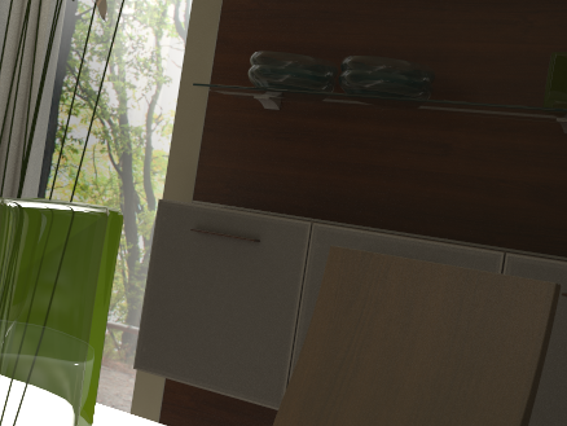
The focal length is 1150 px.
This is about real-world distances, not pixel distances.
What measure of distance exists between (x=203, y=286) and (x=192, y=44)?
1.06m

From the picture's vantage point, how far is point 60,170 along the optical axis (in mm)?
4754

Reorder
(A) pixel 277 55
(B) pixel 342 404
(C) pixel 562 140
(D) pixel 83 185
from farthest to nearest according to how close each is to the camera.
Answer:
(D) pixel 83 185 > (A) pixel 277 55 > (C) pixel 562 140 > (B) pixel 342 404

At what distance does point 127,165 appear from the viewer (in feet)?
14.9

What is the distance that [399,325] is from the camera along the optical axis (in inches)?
63.8

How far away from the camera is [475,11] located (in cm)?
353

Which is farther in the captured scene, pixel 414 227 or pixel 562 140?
pixel 414 227

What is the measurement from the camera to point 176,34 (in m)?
4.44

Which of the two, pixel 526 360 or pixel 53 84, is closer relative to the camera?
pixel 526 360

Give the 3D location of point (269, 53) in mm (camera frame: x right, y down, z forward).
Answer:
(-44, -498, 3592)

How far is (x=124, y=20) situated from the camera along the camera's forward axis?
4614mm

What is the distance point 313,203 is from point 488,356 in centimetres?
230

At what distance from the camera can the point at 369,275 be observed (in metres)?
1.67

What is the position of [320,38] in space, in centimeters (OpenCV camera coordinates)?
(12, -58, 386)

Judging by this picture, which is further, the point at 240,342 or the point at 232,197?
the point at 232,197

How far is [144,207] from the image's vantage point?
446 centimetres

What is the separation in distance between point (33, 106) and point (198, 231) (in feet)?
5.17

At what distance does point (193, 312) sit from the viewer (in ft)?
11.9

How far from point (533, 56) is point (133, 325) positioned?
6.22ft

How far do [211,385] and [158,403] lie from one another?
2.23ft

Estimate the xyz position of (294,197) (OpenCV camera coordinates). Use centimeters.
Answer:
(4, -5, 386)

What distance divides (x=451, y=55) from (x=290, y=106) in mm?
607

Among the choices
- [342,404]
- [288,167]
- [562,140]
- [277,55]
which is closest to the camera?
[342,404]
